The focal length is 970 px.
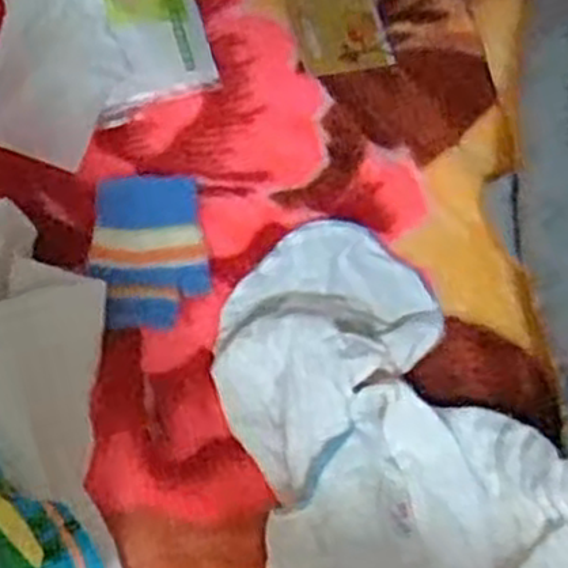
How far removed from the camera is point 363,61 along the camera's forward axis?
1.770 ft

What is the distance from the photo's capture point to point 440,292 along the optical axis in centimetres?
53.1

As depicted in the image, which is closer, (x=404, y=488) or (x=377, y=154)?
(x=404, y=488)

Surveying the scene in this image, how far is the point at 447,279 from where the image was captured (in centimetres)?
53.5

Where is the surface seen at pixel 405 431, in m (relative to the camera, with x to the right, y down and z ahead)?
(0.057, 0.070, 0.472)

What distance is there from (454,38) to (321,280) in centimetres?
16.8

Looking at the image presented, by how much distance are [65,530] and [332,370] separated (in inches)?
5.53

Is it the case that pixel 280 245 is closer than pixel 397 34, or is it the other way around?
pixel 280 245

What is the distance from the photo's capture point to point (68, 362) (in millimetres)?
477

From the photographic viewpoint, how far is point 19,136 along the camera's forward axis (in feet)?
1.62

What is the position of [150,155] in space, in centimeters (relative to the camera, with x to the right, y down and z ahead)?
(-7.2, -6.9, 51.7)

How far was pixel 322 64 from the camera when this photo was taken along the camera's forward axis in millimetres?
534

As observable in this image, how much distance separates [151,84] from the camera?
514 mm

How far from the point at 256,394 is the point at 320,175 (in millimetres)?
125

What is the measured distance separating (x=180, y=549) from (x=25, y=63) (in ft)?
0.83

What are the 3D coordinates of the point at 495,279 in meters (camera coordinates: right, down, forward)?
(0.113, -0.003, 0.535)

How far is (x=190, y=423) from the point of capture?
0.48 m

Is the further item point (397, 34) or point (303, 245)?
point (397, 34)

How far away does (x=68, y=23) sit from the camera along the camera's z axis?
500 mm

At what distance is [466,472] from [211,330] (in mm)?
142

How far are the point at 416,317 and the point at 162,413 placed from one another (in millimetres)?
140
